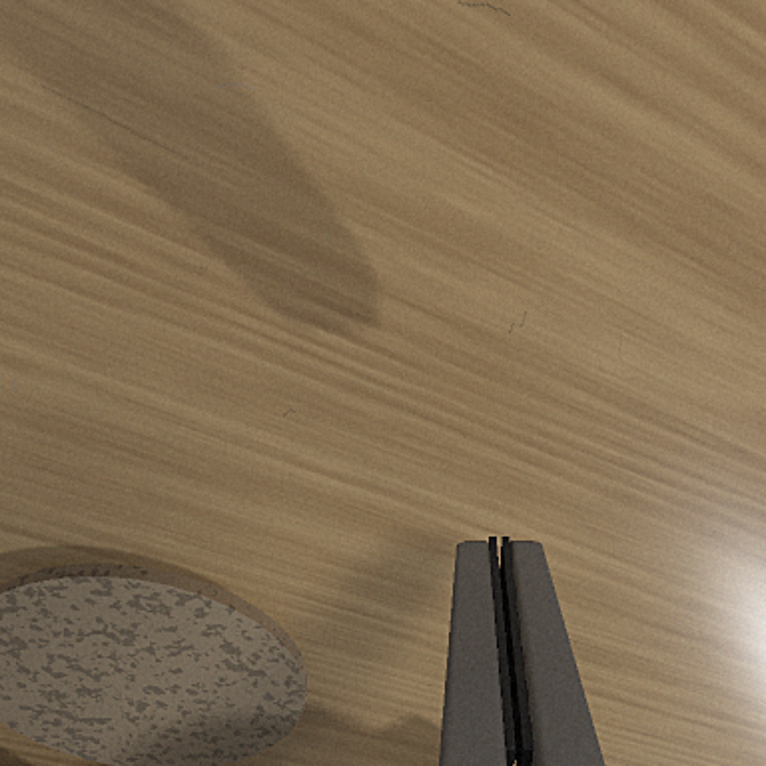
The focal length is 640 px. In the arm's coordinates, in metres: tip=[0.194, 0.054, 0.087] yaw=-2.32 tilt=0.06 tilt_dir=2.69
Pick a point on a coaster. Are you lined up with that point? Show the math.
Coaster: at (132, 667)
Going straight down, the gripper lands at: (489, 477)
Gap right in the picture ~ -0.097 m
Gap up in the picture ~ -0.064 m
Picture right, in the arm's axes = (cos(yaw), sin(yaw)) = (cos(-2.32), sin(-2.32)) = (-0.681, -0.732)
Picture up, in the arm's axes = (-sin(yaw), cos(yaw)) = (0.732, -0.681)
Move = gap right * picture right + gap up * picture up = -0.097 * (-0.681, -0.732) + (-0.064) * (0.732, -0.681) = (0.019, 0.115) m
New position = tip + move = (0.194, 0.054) + (0.019, 0.115) = (0.213, 0.169) m
Distance to move = sqrt(0.019**2 + 0.115**2) = 0.117 m
Lined up (within 0.02 m)? 0.117 >= 0.02, so no
